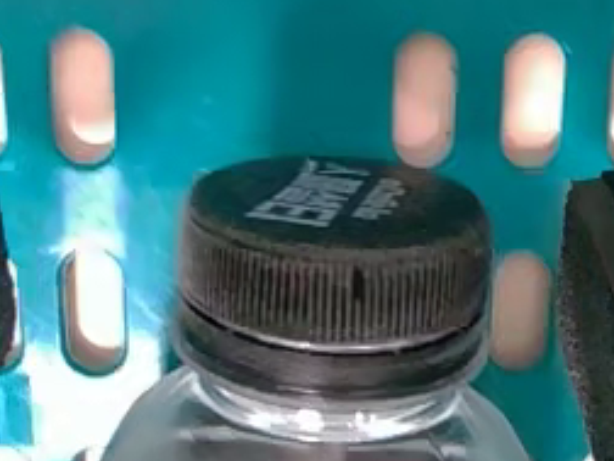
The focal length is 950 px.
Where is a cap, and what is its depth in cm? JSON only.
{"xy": [335, 276], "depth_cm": 10.5}
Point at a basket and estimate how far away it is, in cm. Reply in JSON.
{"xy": [232, 15], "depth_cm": 15.3}
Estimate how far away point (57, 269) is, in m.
0.163
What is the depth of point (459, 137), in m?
0.159
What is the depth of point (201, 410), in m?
0.119
